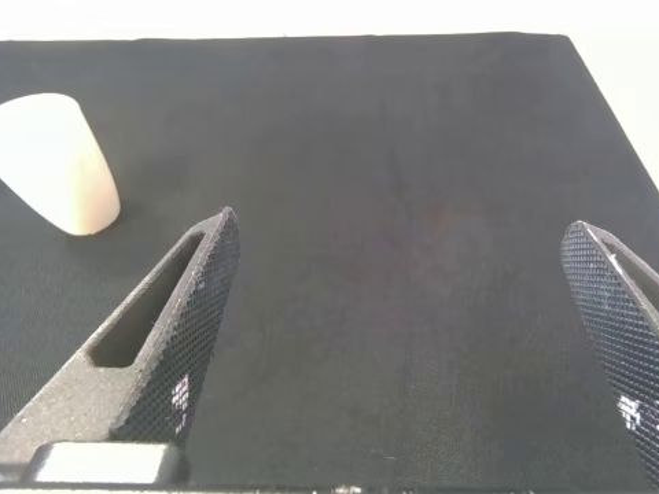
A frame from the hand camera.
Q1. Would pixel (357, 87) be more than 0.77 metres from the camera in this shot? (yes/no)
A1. No.

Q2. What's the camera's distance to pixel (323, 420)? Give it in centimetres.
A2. Around 28.6 centimetres.

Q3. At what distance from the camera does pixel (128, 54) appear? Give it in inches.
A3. Around 25.8 inches.

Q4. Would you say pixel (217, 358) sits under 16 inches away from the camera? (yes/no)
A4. Yes.

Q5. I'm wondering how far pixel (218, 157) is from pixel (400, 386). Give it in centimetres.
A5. Around 31.1 centimetres.

